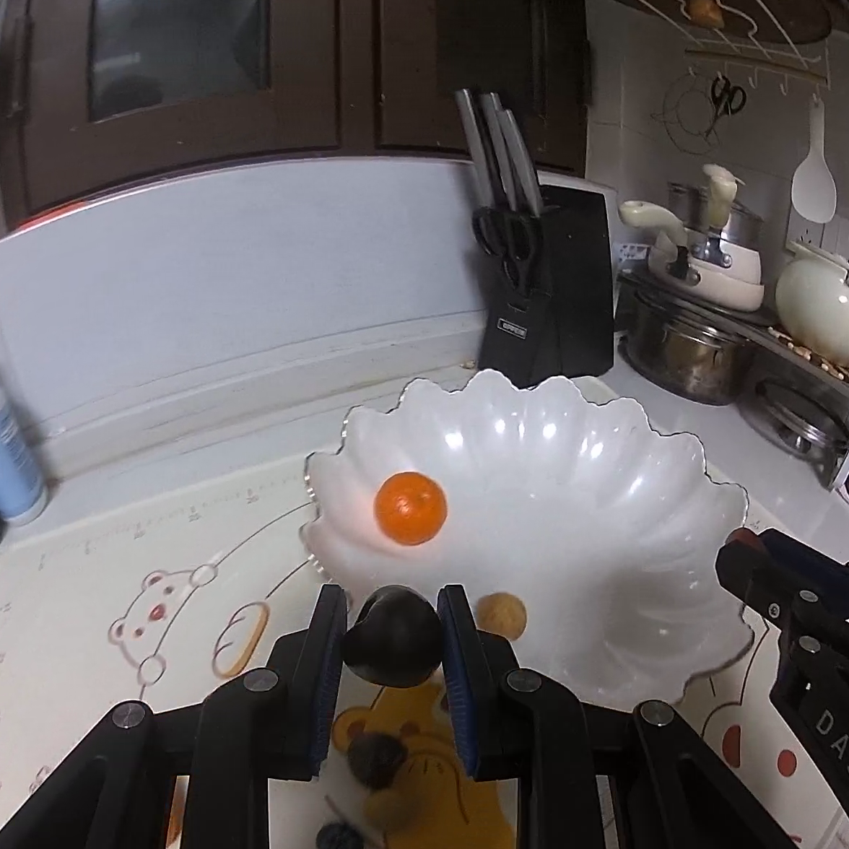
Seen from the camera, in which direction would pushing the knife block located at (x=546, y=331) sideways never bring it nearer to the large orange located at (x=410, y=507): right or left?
right
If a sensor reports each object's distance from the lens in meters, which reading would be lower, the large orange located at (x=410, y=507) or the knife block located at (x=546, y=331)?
the large orange
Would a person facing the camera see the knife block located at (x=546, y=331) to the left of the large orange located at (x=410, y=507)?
yes
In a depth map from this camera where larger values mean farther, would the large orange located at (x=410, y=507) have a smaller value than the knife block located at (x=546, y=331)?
yes
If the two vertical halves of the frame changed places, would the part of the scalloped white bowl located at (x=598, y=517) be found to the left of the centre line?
yes
